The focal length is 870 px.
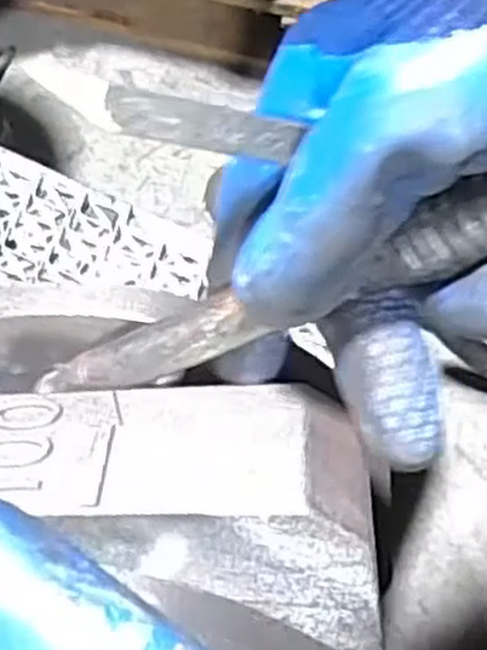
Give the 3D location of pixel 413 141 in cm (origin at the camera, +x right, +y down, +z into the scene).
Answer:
(3.3, -3.6, 17.2)

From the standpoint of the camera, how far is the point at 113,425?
0.24 metres

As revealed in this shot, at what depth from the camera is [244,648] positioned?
20.5 cm

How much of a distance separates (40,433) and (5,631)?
0.08m

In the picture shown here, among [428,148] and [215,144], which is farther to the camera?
[215,144]

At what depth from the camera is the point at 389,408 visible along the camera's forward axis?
213 millimetres

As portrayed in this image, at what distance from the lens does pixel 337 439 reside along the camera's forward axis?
0.24 m

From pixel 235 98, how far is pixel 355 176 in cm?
65.0

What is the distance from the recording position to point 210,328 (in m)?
0.23

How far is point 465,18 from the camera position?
187mm

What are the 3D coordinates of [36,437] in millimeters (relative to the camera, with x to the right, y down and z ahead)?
(-58, 31, 245)

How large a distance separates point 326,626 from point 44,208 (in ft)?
1.07

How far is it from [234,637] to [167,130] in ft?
0.38

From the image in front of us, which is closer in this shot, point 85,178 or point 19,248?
point 19,248

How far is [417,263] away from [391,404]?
35 millimetres

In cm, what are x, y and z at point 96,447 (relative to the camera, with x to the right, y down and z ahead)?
(-4.0, 3.3, 23.9)

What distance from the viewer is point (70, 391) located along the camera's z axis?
26.0 centimetres

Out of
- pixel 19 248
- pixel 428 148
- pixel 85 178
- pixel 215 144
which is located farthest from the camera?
pixel 85 178

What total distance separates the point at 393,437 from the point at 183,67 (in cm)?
65.7

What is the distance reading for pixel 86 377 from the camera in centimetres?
25.9

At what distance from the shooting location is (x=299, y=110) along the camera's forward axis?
0.21 metres

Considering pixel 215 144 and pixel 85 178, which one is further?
pixel 85 178

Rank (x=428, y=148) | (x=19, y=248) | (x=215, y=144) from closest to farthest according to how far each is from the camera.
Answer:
(x=428, y=148) → (x=215, y=144) → (x=19, y=248)
